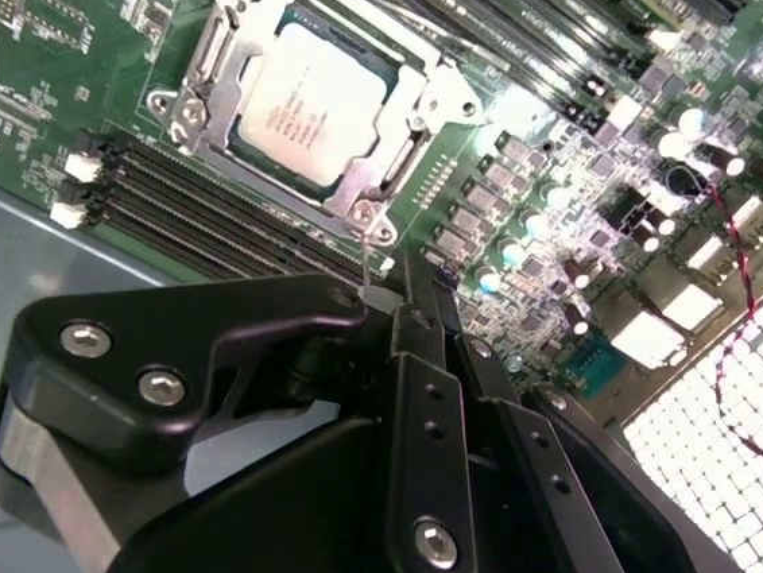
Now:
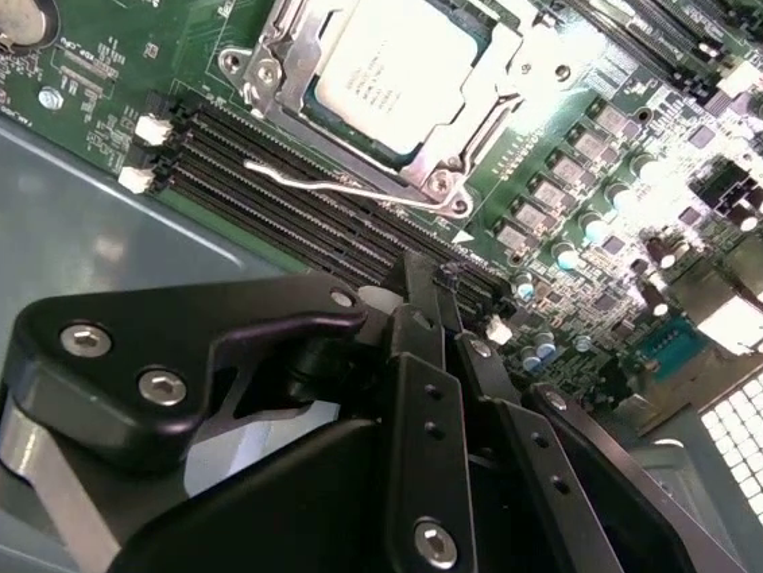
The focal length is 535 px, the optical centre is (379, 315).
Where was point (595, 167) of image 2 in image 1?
[507, 195]
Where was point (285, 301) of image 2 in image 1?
on the gripper
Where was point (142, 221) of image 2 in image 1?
[77, 255]
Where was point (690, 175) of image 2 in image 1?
[596, 201]
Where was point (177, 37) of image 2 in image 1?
[106, 80]
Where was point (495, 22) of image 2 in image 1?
[400, 63]
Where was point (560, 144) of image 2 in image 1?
[473, 174]
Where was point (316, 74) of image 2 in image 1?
[238, 113]
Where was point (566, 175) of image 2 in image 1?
[481, 203]
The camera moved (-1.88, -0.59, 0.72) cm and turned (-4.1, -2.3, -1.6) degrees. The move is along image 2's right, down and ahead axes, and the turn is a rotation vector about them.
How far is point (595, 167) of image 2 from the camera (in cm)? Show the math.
Same point in image 1: (507, 195)
Lens distortion: small
With the camera's turn undone = (507, 195) rotated by (4.1, 2.3, 1.6) degrees = (537, 157)
Shift in x = 537 − 595 = -58 px
Pixels from centre = 537 − 379 = 158 px
Depth = (focal length × move right − pixels from centre × move ahead) / shift = (535 × (-1.88) − 158 × 0.72) / (-58) = (-1005.8 − 113.76) / (-58) = -1119.56 / (-58) = 19.3 cm
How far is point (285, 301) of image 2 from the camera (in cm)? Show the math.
Same point in image 1: it moves with the camera, so can't triangulate
Depth by eye ≈ 10.0 cm
